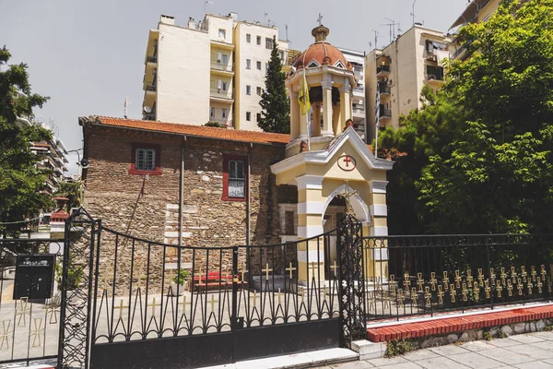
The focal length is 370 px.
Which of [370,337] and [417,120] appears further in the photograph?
[417,120]

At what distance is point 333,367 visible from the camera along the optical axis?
19.5ft

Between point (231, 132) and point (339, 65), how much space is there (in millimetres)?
5690

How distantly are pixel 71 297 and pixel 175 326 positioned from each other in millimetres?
1537

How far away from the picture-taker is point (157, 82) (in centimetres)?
3675

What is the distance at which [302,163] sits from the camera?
541 inches

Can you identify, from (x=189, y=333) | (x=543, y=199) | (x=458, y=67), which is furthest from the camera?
(x=458, y=67)

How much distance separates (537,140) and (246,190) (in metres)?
10.3

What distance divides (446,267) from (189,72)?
112 feet

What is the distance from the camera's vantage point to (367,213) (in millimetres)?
14680

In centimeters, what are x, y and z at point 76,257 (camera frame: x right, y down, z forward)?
(-294, 108, 541)

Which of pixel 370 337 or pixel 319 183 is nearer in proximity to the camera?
pixel 370 337

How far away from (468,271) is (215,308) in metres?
7.27

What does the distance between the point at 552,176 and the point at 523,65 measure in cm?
356

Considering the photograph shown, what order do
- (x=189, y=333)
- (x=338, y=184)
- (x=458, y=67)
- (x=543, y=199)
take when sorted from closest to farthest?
(x=189, y=333), (x=543, y=199), (x=458, y=67), (x=338, y=184)

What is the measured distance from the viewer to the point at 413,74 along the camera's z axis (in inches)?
1500

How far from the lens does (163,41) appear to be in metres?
37.5

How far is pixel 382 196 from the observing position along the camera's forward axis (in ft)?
49.1

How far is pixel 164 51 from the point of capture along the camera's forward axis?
3750 centimetres

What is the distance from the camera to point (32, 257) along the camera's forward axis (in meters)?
5.30

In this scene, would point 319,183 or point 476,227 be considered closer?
point 476,227

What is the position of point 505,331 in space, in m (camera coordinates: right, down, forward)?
(4.65, 2.99, 7.47)

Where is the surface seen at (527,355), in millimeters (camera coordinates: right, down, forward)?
(4357, 2966, 6379)
